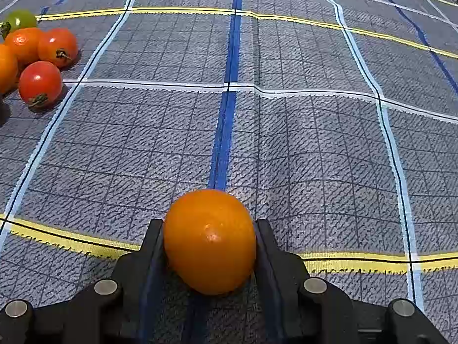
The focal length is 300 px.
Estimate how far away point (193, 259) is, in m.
0.10
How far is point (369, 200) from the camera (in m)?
0.14
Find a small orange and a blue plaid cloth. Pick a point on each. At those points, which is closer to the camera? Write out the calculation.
Small orange: at (209, 240), depth ≈ 9.5 cm
Blue plaid cloth: at (309, 123), depth ≈ 16.7 cm
Comparison: 9.5 < 16.7
Closer: small orange
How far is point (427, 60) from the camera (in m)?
0.22
